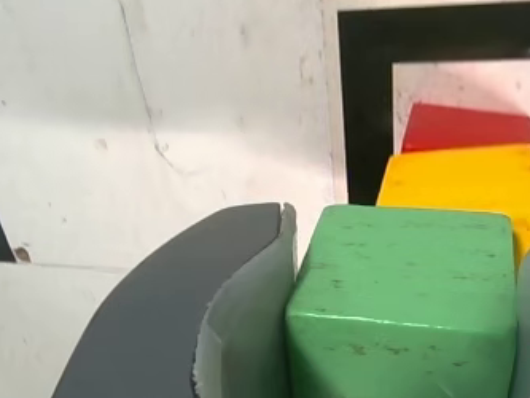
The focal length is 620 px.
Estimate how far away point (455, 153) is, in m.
0.18
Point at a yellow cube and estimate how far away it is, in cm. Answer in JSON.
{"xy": [491, 180], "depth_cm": 16.1}
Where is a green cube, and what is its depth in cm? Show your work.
Location: (401, 308)
Opposite edges: (287, 330), (514, 330)
Apparent span = 514 - 287 = 227 px
True span ~ 3.7 cm
Distance = focal length * true span / apparent span = 620 * 3.7 / 227 = 10.1 cm
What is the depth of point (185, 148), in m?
0.25
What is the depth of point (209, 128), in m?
0.24
